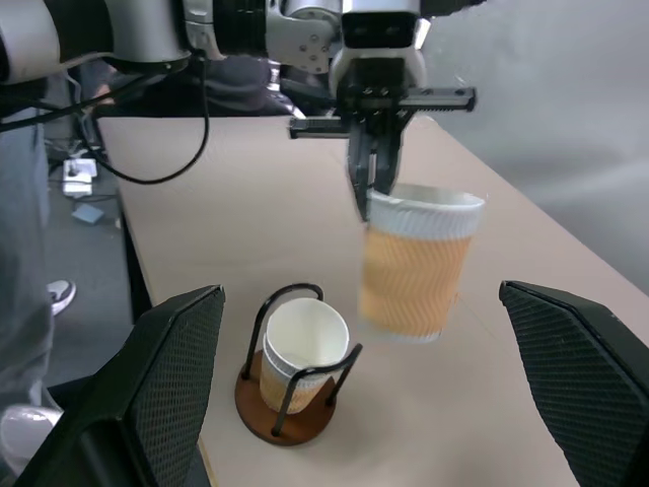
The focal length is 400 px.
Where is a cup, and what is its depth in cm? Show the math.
Position in the image: (422, 228)
Edges: (364, 257), (461, 269)
Span in pixels = sqrt((461 - 364)**2 + (269 - 257)**2) = 98 px
Physical span ~ 5.9 cm
Distance = focal length * physical span / span in pixels = 400 * 5.9 / 98 = 24.1 cm
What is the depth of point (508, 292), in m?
0.10
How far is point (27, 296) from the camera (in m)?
0.68
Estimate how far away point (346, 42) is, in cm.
23.7
